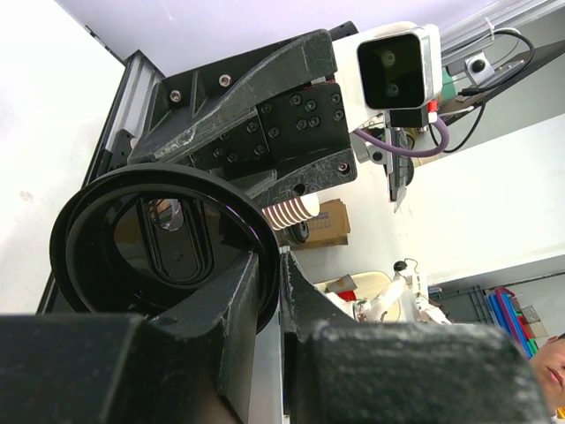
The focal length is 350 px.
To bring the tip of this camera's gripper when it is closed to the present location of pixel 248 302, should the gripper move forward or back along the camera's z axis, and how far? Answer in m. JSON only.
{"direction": "back", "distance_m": 0.049}

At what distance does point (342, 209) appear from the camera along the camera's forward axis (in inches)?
104.48

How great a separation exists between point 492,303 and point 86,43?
8.231 feet

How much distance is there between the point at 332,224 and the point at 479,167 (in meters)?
1.202

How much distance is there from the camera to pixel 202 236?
0.486 feet

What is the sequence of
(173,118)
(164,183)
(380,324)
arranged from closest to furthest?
1. (380,324)
2. (164,183)
3. (173,118)

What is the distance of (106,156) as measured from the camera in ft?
1.705

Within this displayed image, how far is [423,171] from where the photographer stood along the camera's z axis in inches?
109.88

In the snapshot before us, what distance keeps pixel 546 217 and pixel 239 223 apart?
2.826 metres

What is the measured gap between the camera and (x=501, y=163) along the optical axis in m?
2.553

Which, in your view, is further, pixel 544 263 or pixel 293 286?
pixel 544 263

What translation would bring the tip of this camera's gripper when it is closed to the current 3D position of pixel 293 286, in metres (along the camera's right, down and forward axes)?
(0.009, 0.003, -0.051)

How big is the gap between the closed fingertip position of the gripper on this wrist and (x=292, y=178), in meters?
0.066

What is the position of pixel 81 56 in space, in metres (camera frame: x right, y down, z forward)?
(-0.316, -0.254, 0.545)

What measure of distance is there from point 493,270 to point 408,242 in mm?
587

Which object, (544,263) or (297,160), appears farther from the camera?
(544,263)

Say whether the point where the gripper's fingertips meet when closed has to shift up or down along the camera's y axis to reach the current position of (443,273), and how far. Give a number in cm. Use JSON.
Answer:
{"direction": "down", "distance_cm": 39.2}

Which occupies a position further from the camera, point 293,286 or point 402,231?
point 402,231

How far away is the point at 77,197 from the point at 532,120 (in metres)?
3.159

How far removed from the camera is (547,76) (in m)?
2.584

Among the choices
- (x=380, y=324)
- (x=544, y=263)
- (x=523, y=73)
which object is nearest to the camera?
(x=380, y=324)

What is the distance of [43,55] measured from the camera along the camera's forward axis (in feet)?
1.590

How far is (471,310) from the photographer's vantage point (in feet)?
7.457

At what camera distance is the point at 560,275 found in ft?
7.367

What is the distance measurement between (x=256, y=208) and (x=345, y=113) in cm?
11.0

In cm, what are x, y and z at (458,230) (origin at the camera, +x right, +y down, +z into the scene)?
(130.2, 10.9, 252.4)

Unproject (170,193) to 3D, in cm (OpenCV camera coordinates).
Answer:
(-4.5, -0.9, 14.1)
